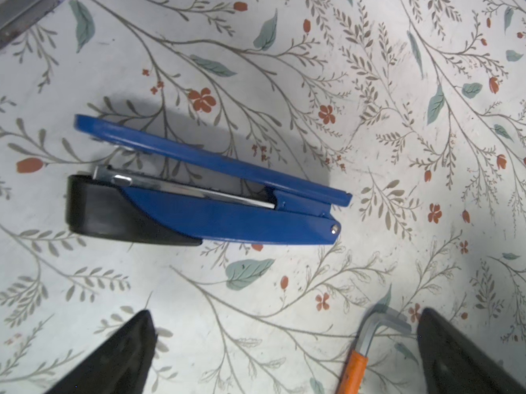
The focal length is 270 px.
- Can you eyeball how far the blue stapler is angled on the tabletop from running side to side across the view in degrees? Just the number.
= 13
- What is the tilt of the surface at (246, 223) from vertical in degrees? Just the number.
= 84
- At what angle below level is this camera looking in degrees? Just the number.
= 74
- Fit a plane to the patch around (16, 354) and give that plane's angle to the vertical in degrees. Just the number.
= 90
